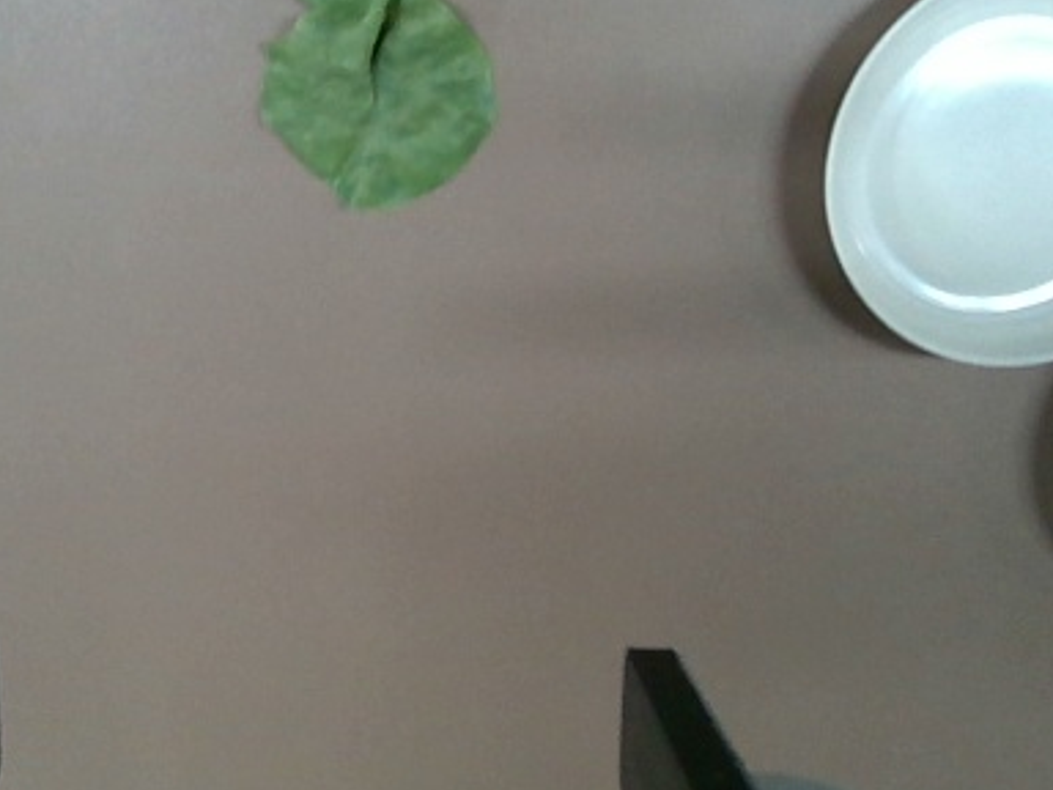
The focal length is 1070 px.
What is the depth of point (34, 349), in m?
0.55
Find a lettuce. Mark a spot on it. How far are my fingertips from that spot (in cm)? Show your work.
Where the fingertips would meet: pixel (312, 698), depth ≈ 16.4 cm
Lettuce: pixel (377, 89), depth ≈ 51.2 cm
Ahead = object depth - fingertip depth = 51.2 - 16.4 = 34.8 cm
Right of the fingertips ≈ 0.9 cm
Down from the fingertips ≈ -16.2 cm
Straight-line distance = sqrt(ahead^2 + right^2 + down^2) = sqrt(34.8^2 + 0.9^2 + (-16.2)^2) = 38.4 cm
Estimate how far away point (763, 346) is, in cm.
54.8
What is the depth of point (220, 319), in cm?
54.2
